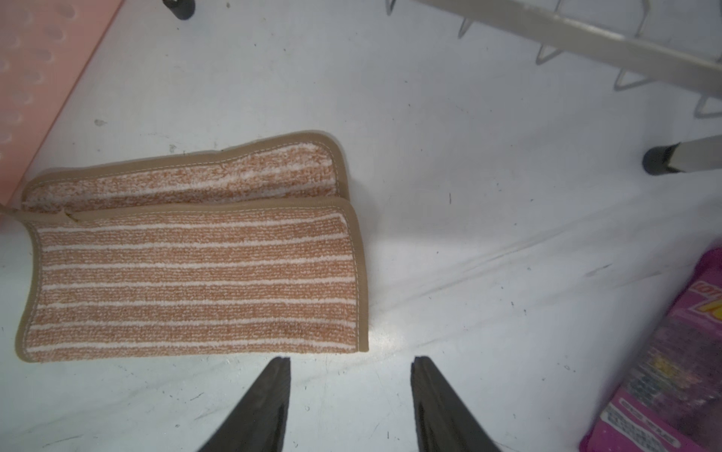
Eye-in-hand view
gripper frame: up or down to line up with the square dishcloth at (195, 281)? Move the gripper down.
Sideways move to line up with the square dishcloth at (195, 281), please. From here, 115 millimetres left.
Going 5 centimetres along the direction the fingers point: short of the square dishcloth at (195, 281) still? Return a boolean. True
